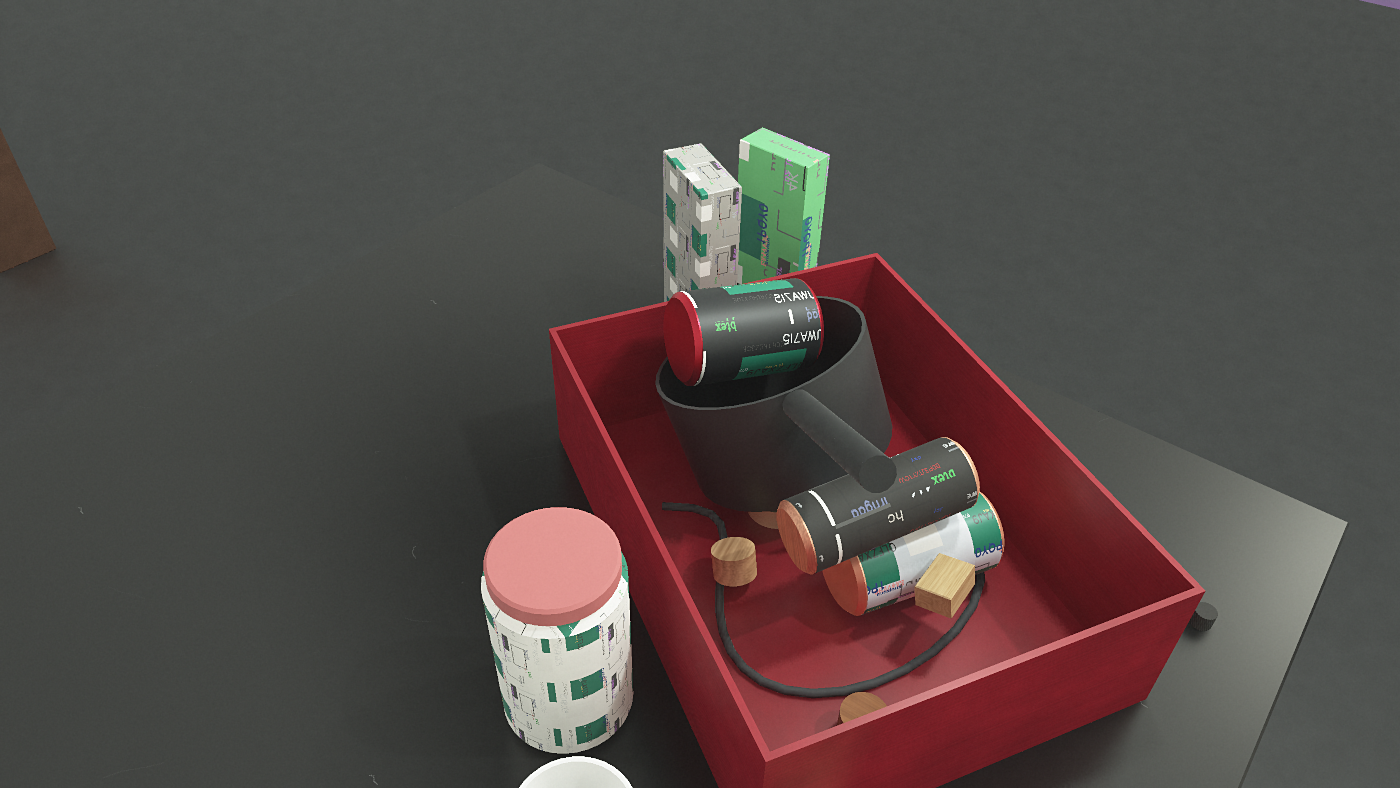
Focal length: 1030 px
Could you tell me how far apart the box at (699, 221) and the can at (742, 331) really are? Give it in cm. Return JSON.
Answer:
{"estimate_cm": 14.8}
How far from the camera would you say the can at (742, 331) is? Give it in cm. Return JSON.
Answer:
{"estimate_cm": 77.8}
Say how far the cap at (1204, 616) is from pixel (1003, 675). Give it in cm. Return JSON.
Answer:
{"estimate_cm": 24.8}
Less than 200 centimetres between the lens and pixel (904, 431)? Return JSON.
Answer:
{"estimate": true}
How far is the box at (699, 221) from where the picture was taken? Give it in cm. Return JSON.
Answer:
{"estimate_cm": 88.1}
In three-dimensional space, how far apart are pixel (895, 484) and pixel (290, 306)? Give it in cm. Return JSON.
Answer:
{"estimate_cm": 65.9}
